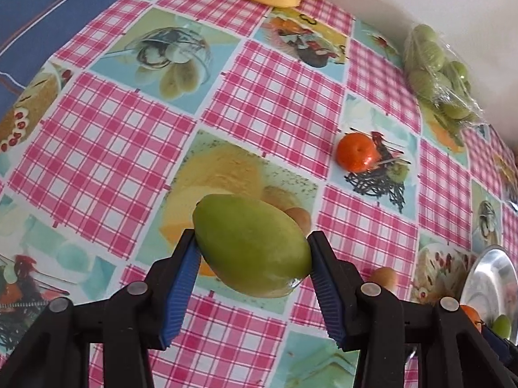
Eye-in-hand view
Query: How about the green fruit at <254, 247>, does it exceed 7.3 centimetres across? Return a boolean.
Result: false
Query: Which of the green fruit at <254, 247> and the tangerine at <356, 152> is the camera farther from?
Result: the tangerine
